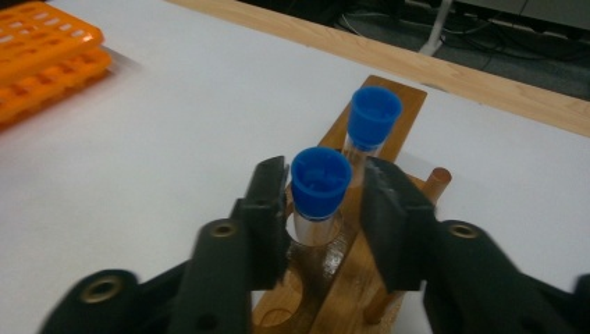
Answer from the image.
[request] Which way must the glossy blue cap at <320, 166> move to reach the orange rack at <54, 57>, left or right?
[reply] Left.
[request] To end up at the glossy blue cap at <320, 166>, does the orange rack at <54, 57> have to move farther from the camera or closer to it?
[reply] Closer.
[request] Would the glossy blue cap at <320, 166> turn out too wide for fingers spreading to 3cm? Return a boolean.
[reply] False
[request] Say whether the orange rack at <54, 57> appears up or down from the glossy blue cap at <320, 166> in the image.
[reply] Up.
